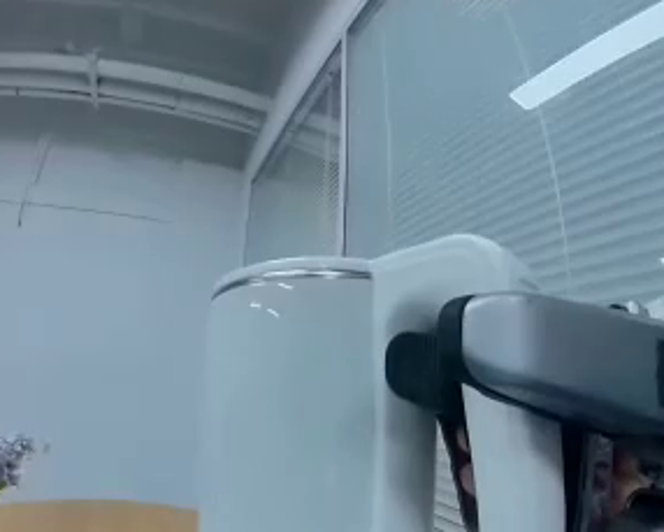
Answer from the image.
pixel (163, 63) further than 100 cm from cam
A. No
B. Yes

B. Yes

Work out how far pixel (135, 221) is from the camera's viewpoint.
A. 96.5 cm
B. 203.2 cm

B. 203.2 cm

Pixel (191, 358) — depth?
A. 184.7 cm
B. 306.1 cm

A. 184.7 cm

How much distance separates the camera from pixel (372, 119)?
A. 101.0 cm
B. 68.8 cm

A. 101.0 cm

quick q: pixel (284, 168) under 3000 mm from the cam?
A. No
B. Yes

B. Yes

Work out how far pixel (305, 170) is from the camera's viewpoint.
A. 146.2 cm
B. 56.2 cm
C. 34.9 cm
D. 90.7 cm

A. 146.2 cm

